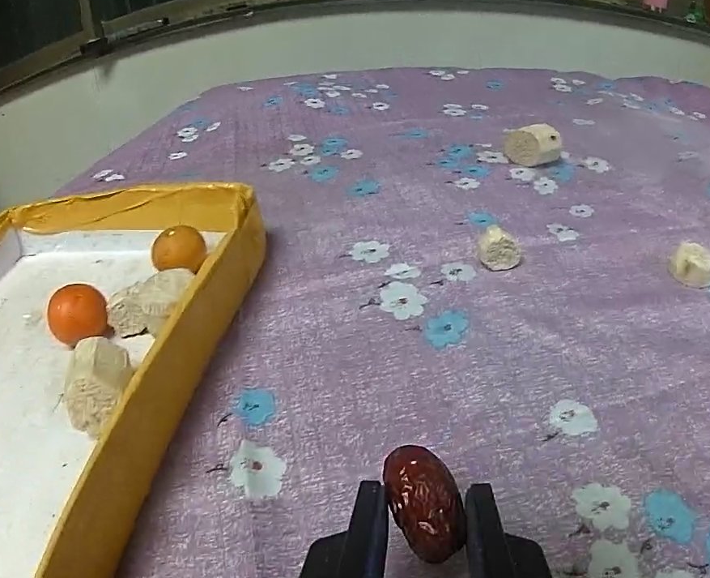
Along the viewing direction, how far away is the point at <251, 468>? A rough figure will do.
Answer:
167 mm
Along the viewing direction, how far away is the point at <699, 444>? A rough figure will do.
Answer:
148 mm
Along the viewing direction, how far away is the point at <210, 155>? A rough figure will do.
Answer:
452 mm
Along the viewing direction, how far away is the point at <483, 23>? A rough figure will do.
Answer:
1141 mm
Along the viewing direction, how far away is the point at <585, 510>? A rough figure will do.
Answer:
136 mm
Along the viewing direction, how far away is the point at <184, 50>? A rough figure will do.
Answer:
1276 mm
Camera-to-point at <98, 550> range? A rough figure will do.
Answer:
124 mm
